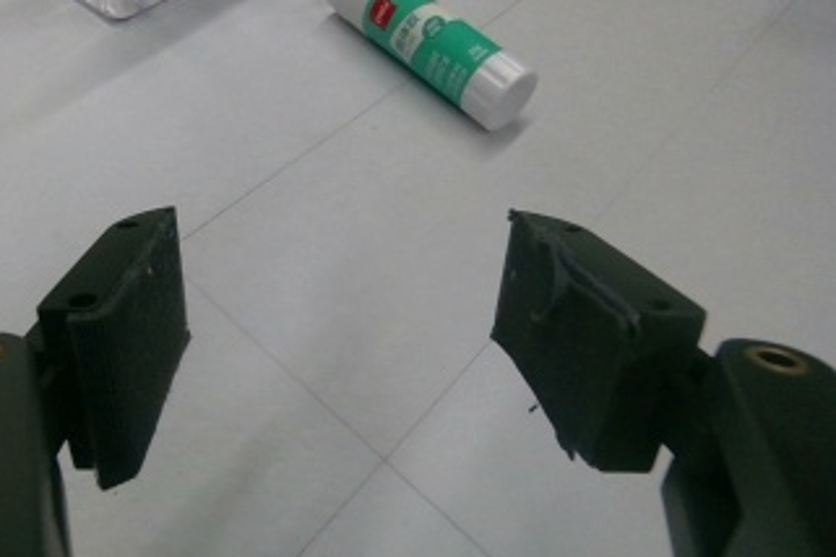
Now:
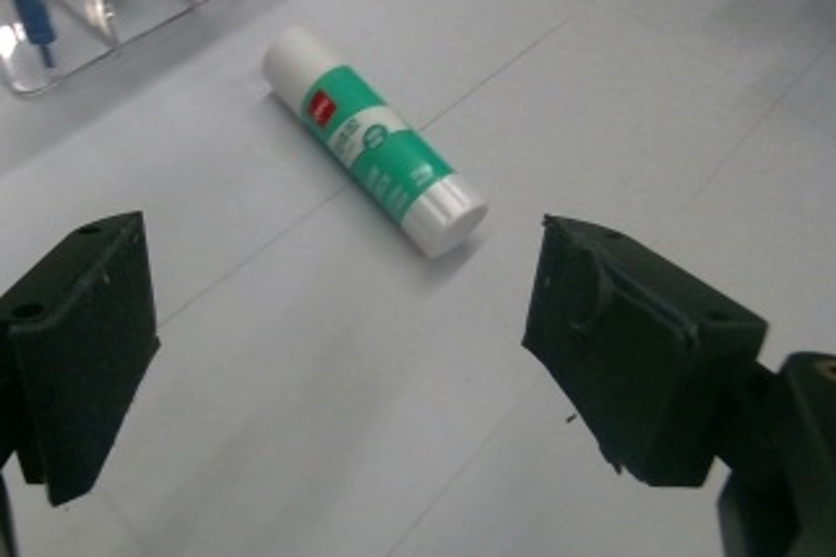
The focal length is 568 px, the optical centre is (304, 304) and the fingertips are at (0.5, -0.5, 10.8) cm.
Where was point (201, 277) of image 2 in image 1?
[285, 151]
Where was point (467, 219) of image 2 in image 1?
[521, 86]
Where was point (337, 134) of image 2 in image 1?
[397, 31]
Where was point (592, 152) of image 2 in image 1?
[620, 52]
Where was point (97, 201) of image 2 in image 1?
[187, 98]
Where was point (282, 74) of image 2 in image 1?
out of view
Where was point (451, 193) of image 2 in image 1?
[506, 63]
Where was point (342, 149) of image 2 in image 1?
[403, 44]
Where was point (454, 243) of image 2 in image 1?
[509, 118]
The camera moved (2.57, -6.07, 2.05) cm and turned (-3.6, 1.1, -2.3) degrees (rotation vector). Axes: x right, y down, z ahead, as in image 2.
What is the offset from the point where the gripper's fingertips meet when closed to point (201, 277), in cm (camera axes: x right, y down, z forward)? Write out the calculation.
In image 1: (285, 151)
Lens distortion: small
With the camera's turn undone = (285, 151) rotated by (3.6, -1.1, 2.3) degrees = (281, 111)
Parallax in y = 111 - 277 = -166 px
Pixels from centre = 111 - 304 = -193 px
Depth = (focal length * move down - pixels from centre * move ahead) / parallax = (568 * (-6.07) - (-193) * 2.05) / (-166) = (-3447.76 - (-395.65)) / (-166) = -3052.11 / (-166) = 18.4 cm
Right of the camera = (x - centre x) * depth / focal length = (201 - 304) * 18.4 / 568 = -3.3 cm
Down from the camera = (y - centre y) * depth / focal length = (277 - 304) * 18.4 / 568 = -0.9 cm
Offset = (right, down, depth) - fingertips = (-3.3, -0.9, 18.4) - (0.5, -0.5, 10.8) = (-3.8, -0.4, 7.6) cm
Would closing now pinch that exact spot? no
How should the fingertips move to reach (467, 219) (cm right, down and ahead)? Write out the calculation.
In image 1: (521, 86)
Lens distortion: small
With the camera's turn undone = (521, 86) rotated by (3.6, -1.1, 2.3) degrees = (523, 55)
Parallax in y = 55 - 219 = -164 px
Pixels from centre = 55 - 304 = -249 px
Depth = (focal length * move down - pixels from centre * move ahead) / parallax = (568 * (-6.07) - (-249) * 2.05) / (-164) = (-3447.76 - (-510.45)) / (-164) = -2937.31 / (-164) = 17.9 cm
Right of the camera = (x - centre x) * depth / focal length = (467 - 304) * 17.9 / 568 = 5.1 cm
Down from the camera = (y - centre y) * depth / focal length = (219 - 304) * 17.9 / 568 = -2.7 cm
Offset = (right, down, depth) - fingertips = (5.1, -2.7, 17.9) - (0.5, -0.5, 10.8) = (4.6, -2.2, 7.1) cm
Would closing now pinch that exact spot? no
